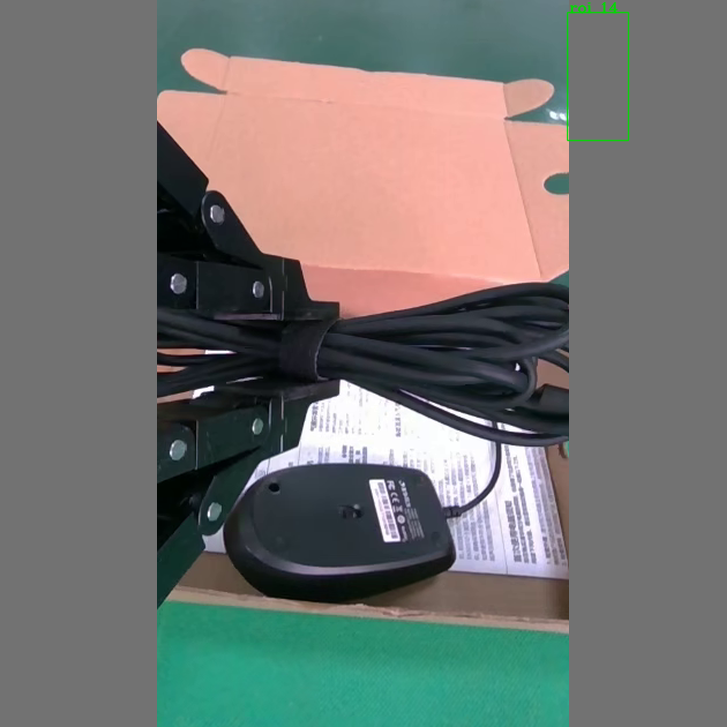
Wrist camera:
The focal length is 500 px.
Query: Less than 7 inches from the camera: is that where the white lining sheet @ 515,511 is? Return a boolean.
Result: false
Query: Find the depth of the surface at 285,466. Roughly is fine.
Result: 10 inches
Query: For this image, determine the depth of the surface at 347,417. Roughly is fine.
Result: 11 inches
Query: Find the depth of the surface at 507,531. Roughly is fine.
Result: 10 inches
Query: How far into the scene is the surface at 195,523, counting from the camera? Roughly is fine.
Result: 4 inches
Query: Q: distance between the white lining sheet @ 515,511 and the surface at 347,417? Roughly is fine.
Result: 4 inches
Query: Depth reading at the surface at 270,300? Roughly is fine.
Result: 5 inches
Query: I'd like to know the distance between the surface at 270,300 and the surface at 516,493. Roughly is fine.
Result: 8 inches
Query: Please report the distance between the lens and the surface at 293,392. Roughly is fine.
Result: 5 inches
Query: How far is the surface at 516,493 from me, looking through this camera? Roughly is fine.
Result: 11 inches
